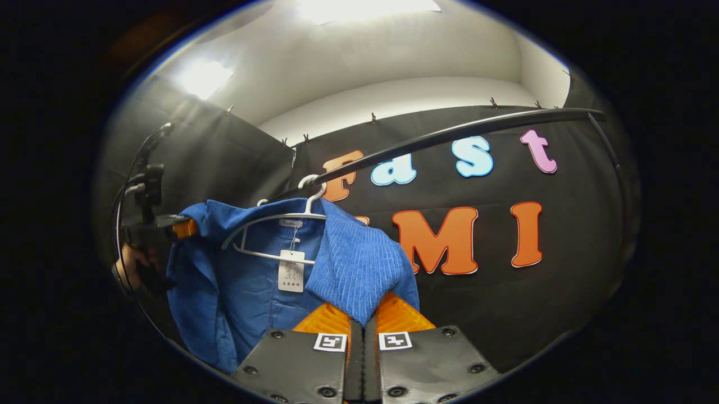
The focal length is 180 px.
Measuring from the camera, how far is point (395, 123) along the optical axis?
1075mm

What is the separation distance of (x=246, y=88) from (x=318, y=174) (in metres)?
1.933

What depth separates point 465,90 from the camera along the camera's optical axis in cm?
124.4

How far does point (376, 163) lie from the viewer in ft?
0.886

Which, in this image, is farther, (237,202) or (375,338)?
(237,202)

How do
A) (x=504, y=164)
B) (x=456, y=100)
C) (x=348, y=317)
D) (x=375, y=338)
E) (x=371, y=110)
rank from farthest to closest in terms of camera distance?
1. (x=371, y=110)
2. (x=456, y=100)
3. (x=504, y=164)
4. (x=348, y=317)
5. (x=375, y=338)

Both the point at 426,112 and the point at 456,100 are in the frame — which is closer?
the point at 426,112

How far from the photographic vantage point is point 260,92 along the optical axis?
1.651 metres

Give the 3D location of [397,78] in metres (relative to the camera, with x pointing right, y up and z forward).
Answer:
(0.446, 1.776, 1.634)

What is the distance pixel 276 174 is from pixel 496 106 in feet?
5.335

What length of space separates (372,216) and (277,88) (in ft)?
7.523

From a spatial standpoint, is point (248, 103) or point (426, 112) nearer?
point (426, 112)

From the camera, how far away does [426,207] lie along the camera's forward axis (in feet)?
2.521

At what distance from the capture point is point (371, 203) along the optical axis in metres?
0.904

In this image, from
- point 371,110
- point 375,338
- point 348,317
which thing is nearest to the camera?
point 375,338

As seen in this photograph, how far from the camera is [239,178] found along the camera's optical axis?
922 millimetres

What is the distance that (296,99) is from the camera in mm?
1985

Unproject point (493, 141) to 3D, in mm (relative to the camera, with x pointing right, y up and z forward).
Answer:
(697, 390, 697)

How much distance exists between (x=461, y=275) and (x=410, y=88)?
201.9 centimetres

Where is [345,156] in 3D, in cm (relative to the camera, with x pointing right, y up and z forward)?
(-9.9, 36.7, 112.8)

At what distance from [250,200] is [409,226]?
918 millimetres

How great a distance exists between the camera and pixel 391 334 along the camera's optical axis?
66mm

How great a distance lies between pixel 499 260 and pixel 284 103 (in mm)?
2943
